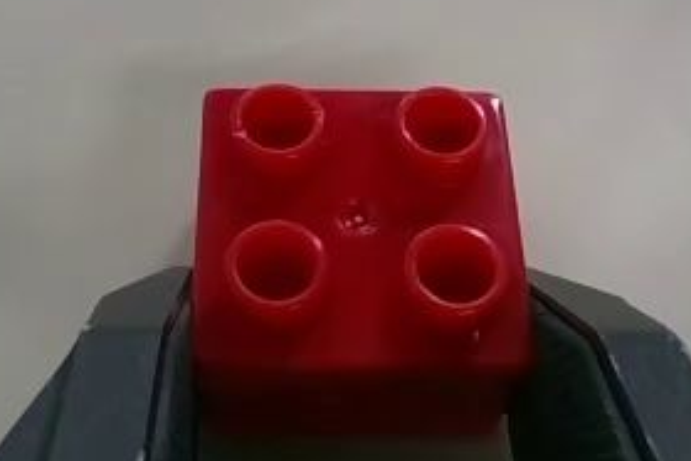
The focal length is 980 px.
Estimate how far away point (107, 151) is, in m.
0.120
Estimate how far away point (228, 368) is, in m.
0.081
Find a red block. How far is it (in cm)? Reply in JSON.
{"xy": [361, 287], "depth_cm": 8.4}
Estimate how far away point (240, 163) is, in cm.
9.0
